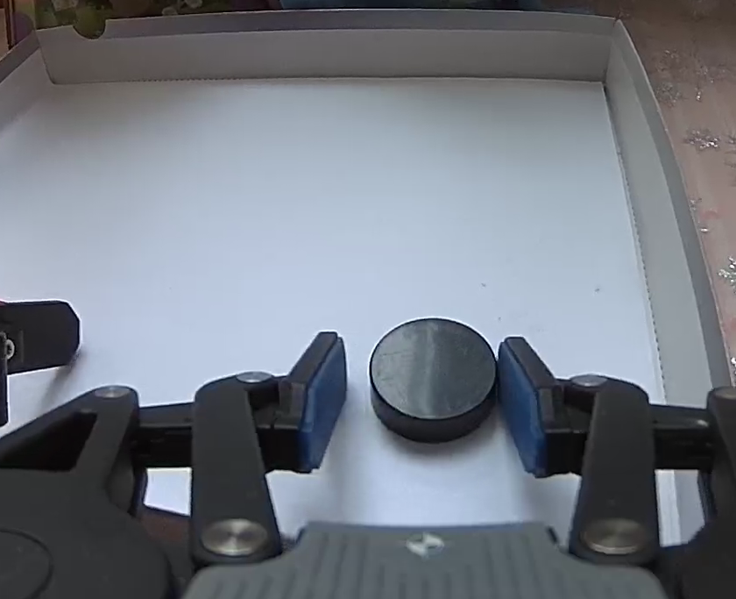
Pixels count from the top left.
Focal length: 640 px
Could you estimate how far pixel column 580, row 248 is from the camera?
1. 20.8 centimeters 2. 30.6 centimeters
1
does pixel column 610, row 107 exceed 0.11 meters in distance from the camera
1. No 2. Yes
2
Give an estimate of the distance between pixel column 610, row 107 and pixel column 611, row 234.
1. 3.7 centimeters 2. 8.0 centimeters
2
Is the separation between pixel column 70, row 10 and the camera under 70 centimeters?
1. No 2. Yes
2
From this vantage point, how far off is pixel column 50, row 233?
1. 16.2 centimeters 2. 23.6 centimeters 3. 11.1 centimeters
2
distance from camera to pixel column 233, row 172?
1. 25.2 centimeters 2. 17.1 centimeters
1
